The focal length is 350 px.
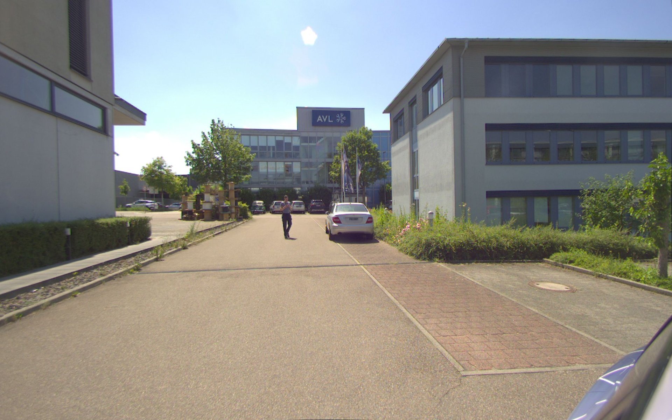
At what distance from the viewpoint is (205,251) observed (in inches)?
431

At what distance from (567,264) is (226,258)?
335 inches

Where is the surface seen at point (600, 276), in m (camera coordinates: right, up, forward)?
(5.43, -1.38, 7.03)

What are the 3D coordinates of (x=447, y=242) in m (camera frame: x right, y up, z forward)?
(2.89, -0.88, 8.67)

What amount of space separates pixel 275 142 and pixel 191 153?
47.4 ft

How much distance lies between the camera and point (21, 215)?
832 cm

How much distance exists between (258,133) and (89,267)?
143 feet

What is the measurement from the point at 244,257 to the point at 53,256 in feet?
13.8

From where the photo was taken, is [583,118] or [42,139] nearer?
[42,139]

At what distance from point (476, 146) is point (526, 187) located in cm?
317

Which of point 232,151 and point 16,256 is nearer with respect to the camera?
point 16,256

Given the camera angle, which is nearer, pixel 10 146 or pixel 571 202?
pixel 10 146

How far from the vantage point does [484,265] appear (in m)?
8.03

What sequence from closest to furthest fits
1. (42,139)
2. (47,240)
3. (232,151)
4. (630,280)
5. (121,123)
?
1. (630,280)
2. (47,240)
3. (42,139)
4. (121,123)
5. (232,151)

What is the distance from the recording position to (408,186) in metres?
25.1

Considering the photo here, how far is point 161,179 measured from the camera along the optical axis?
1841 inches

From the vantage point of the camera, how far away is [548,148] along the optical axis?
17367mm

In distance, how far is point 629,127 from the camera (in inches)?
688

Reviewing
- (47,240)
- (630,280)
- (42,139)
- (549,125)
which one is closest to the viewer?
(630,280)

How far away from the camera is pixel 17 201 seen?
27.0 feet

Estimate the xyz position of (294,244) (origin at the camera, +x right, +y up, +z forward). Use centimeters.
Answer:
(-130, -130, 1233)

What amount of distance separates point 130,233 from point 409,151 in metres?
18.6

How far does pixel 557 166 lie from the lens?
17.1 metres
